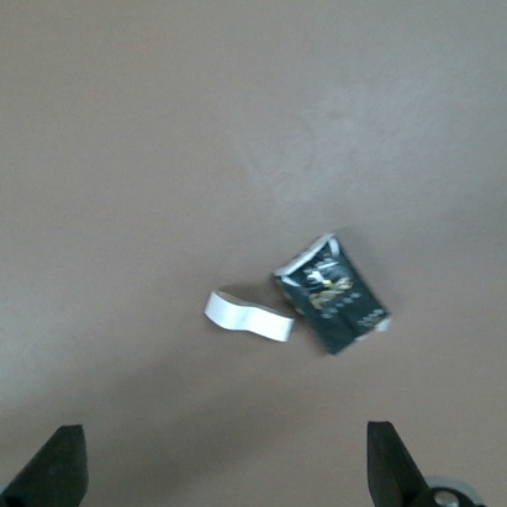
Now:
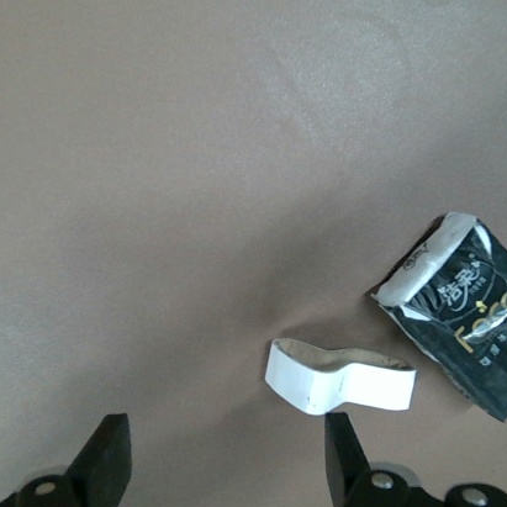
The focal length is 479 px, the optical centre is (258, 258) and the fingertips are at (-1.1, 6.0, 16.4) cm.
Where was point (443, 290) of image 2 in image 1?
[306, 271]
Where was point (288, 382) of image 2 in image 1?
[215, 309]
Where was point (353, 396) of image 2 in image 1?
[252, 327]
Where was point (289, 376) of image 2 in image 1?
[216, 306]
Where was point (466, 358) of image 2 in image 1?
[316, 312]
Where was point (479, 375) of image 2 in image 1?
[322, 324]
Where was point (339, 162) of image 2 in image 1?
[268, 194]
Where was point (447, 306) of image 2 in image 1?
[307, 280]
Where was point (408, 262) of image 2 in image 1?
[297, 256]
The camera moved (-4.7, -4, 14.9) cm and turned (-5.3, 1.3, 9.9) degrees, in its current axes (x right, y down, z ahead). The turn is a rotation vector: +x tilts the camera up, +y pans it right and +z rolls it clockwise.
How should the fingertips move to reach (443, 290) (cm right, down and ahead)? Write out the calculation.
Match in image 1: (306, 271)
Lens distortion: small
Corrected for the turn = (306, 271) rotated by (5.3, -1.3, -9.9) degrees = (293, 219)
Shift in x = 293 − 443 = -150 px
Pixels from centre = 293 − 258 = 35 px
Depth = (focal length × move right − pixels from centre × move ahead) ÷ shift = (479 × (-4.7) − 35 × 14.9) ÷ (-150) = (-2251.3 − 521.5) ÷ (-150) = -2772.8 ÷ (-150) = 18.5 cm
Right of the camera = (x − centre x) × depth ÷ focal length = (443 − 258) × 18.5 ÷ 479 = 7.1 cm
Down from the camera = (y − centre y) × depth ÷ focal length = (290 − 258) × 18.5 ÷ 479 = 1.2 cm
Offset = (right, down, depth) − fingertips = (7.1, 1.2, 18.5) − (-1.1, 6.0, 16.4) = (8.2, -4.8, 2.1) cm
Would the fingertips close on that exact spot? no
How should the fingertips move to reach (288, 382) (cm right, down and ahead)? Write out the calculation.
Match in image 1: (215, 309)
Lens distortion: small
Corrected for the turn = (215, 309) rotated by (5.3, -1.3, -9.9) degrees = (210, 272)
Shift in y = 272 − 382 = -110 px
Pixels from centre = 272 − 258 = 14 px
Depth = (focal length × move down − pixels from centre × move ahead) ÷ shift = (479 × (-4) − 14 × 14.9) ÷ (-110) = (-1916 − 208.6) ÷ (-110) = -2124.6 ÷ (-110) = 19.3 cm
Right of the camera = (x − centre x) × depth ÷ focal length = (288 − 258) × 19.3 ÷ 479 = 1.2 cm
Down from the camera = (y − centre y) × depth ÷ focal length = (382 − 258) × 19.3 ÷ 479 = 5.0 cm
Offset = (right, down, depth) − fingertips = (1.2, 5.0, 19.3) − (-1.1, 6.0, 16.4) = (2.3, -1.0, 2.9) cm
Would the fingertips close on that exact spot? no
